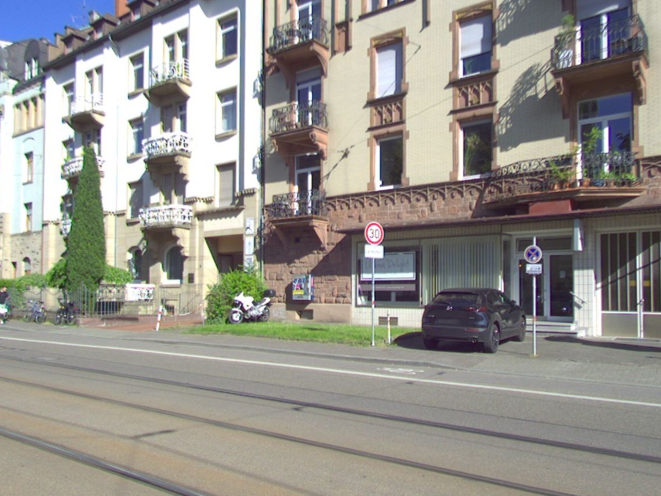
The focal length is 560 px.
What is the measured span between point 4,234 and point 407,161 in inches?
1193

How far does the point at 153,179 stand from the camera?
1148 inches

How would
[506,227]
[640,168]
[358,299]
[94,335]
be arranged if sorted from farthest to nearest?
1. [358,299]
2. [94,335]
3. [506,227]
4. [640,168]

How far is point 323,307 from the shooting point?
898 inches

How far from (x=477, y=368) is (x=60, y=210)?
106 ft

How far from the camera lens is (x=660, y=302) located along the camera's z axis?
16.1 m

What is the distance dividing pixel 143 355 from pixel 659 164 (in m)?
14.8

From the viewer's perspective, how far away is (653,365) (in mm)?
11427

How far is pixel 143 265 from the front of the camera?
30.4 metres

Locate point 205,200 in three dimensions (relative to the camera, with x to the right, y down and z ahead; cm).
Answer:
(-615, -226, 2761)

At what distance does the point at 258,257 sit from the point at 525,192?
1190 centimetres

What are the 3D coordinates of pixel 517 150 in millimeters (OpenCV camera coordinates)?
(6086, -3065, 18516)

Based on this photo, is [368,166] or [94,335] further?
[368,166]

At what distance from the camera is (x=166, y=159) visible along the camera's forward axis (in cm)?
2789

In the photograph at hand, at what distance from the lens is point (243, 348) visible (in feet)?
50.4

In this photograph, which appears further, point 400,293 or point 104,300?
point 104,300

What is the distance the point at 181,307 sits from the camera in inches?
1087

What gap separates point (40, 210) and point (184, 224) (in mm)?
15270

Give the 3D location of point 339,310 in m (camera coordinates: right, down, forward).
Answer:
(0.36, 2.44, 22.29)

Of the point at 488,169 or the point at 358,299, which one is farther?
the point at 358,299

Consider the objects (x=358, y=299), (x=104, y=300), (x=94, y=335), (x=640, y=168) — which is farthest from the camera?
(x=104, y=300)

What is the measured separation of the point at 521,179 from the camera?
18.3m

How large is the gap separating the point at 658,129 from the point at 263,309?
15167 mm
